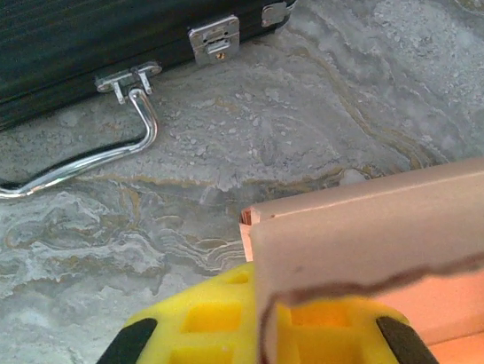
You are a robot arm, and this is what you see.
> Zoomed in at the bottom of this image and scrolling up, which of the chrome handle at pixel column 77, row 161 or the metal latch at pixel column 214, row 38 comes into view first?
the chrome handle
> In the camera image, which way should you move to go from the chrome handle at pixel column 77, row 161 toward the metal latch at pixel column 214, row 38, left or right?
right
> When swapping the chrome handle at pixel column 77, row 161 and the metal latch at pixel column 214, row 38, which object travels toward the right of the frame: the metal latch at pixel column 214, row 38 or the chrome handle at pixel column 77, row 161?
the chrome handle
